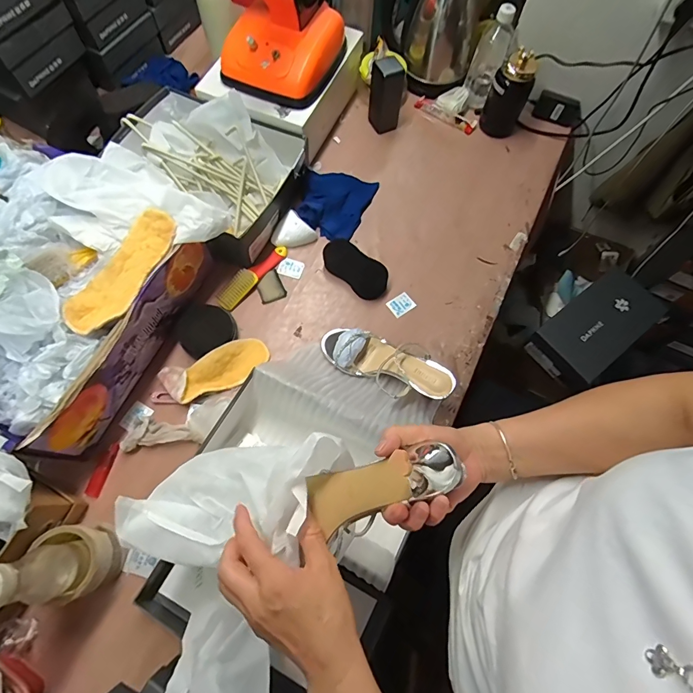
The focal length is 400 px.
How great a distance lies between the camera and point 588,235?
1.118 meters

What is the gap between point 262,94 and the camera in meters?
0.723

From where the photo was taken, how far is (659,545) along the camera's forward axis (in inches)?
8.73

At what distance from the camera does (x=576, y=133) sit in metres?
0.895

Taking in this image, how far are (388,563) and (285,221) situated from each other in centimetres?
57.8

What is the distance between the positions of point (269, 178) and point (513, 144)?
529 mm

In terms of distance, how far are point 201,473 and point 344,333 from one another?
315mm

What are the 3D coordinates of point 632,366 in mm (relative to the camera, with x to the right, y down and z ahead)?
(1012, 69, 1412)

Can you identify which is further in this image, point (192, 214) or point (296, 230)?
point (296, 230)

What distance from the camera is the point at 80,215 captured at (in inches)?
22.50

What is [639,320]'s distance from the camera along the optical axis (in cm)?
93.9

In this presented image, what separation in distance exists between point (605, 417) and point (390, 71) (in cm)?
71.2

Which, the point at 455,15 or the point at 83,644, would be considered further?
the point at 455,15

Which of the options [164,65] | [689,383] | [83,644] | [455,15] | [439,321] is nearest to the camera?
[689,383]

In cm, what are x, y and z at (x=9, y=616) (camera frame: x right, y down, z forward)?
(-44.2, 35.5, 52.5)

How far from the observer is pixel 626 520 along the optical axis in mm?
245

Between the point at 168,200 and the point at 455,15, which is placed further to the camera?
the point at 455,15

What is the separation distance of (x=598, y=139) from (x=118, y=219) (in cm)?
97.5

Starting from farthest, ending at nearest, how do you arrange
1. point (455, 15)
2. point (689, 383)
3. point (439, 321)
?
point (455, 15) > point (439, 321) > point (689, 383)

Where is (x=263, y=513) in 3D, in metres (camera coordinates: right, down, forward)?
(-0.081, 0.162, 0.388)

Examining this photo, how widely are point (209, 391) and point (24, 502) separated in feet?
0.856

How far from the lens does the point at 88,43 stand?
772 mm

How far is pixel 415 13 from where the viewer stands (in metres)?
0.810
